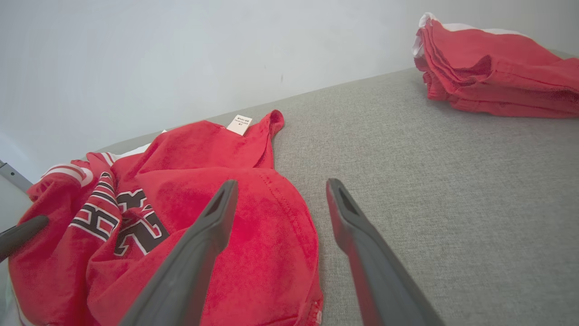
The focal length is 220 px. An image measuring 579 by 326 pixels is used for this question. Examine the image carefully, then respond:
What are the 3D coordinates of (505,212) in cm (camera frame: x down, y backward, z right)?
(2.1, -14.1, 14.2)

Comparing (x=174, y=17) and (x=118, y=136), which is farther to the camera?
(x=118, y=136)

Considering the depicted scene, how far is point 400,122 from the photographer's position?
234 mm

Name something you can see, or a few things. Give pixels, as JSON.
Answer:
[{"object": "garment", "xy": [203, 163]}]

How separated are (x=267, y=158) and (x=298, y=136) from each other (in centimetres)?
5.3

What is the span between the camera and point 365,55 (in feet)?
1.645

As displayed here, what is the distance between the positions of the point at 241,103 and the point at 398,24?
407mm

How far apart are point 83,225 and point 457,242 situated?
29.3cm

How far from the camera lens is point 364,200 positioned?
175mm

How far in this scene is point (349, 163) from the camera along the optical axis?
208 mm

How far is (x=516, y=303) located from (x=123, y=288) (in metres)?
0.243

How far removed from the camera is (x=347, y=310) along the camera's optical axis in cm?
12.9

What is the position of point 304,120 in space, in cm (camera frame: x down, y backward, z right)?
(-8.1, -30.0, 2.0)

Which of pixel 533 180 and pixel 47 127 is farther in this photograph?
pixel 47 127

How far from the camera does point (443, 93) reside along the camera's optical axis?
0.226 meters

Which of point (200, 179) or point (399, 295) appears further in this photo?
point (200, 179)

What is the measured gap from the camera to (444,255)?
5.28 inches

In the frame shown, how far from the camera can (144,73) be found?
0.593 meters
